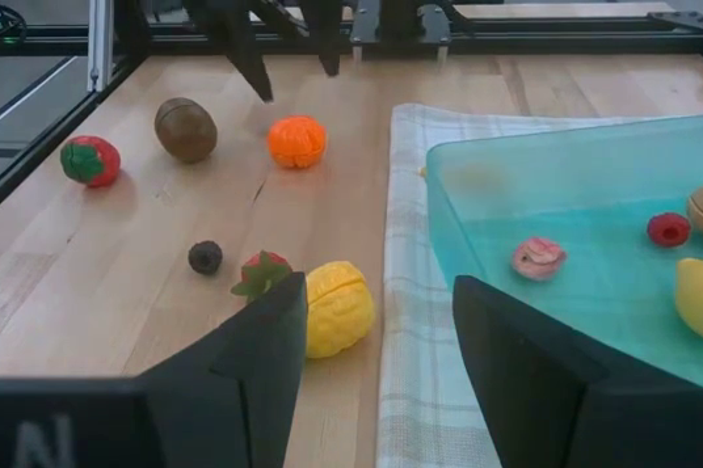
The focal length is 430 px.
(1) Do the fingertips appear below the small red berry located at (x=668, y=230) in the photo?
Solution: Yes
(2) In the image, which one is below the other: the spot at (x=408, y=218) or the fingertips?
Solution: The fingertips
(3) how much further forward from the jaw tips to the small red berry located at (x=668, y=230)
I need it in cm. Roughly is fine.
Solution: 17
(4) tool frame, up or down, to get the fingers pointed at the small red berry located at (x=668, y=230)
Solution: down
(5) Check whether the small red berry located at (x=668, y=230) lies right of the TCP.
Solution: Yes
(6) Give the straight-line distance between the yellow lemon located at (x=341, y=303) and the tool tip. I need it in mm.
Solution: 125
